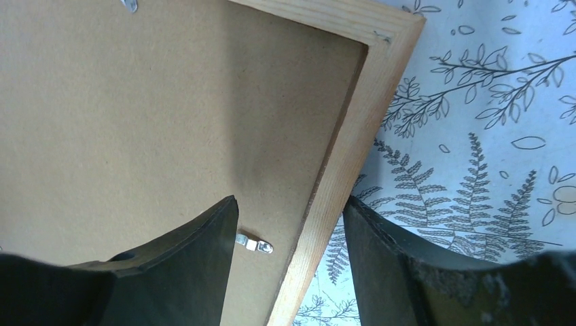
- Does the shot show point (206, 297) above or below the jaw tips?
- below
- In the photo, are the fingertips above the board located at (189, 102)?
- no
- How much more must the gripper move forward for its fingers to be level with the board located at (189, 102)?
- approximately 4.4 centimeters
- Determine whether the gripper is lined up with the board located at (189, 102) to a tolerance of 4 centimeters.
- no
